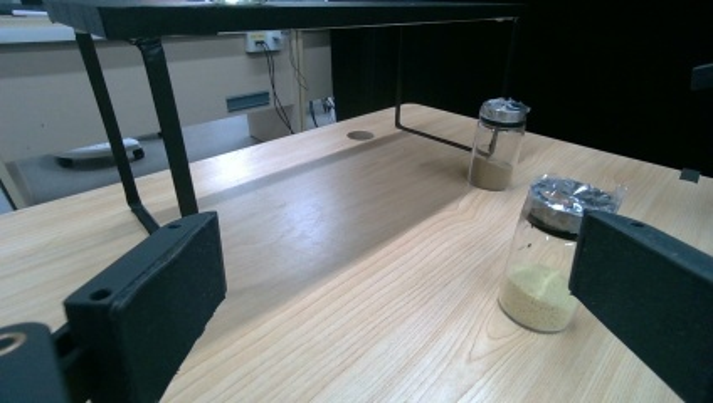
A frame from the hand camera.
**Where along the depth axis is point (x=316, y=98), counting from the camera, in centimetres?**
Roughly 200.1 centimetres.

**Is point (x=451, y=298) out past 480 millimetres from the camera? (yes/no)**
No.

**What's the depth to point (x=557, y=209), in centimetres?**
Roughly 24.5 centimetres.

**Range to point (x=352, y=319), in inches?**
Roughly 12.0 inches.

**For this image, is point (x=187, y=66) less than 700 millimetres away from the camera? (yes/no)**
No.

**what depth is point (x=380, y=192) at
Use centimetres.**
Roughly 50.0 centimetres.

